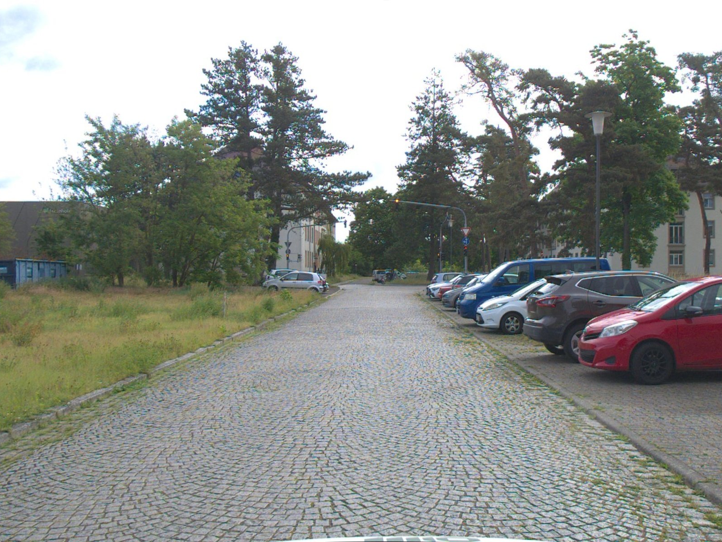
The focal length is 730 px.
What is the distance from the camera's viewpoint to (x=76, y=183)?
148 feet

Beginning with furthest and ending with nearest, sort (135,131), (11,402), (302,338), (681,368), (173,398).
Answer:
(135,131)
(302,338)
(681,368)
(173,398)
(11,402)

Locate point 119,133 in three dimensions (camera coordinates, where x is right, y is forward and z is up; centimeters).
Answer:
(-1439, 4384, 784)

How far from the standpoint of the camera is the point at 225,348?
1591 cm

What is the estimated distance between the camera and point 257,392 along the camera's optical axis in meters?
9.81

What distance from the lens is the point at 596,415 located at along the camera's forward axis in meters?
8.23

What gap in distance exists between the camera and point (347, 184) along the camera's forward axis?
222 ft

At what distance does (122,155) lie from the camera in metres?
42.0

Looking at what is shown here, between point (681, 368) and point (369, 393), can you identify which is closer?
point (369, 393)

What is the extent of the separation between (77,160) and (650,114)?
43.7 meters

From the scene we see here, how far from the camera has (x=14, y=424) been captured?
24.7 ft

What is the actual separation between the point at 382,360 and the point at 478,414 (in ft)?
16.6

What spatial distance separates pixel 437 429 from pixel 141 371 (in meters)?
5.80

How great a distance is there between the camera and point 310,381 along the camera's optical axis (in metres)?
10.6

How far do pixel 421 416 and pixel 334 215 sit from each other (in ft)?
198

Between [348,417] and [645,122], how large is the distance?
5441 centimetres

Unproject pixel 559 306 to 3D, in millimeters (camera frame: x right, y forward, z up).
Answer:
(3572, 13038, -610)

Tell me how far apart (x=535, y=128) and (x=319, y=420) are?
40344mm

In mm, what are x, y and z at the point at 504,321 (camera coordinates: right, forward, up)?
(3835, 19337, -1288)

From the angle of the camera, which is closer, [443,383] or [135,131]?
[443,383]

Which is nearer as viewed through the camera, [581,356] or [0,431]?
[0,431]

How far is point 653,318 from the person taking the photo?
10.4m

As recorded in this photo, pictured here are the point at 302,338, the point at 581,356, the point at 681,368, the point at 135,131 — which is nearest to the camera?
the point at 681,368
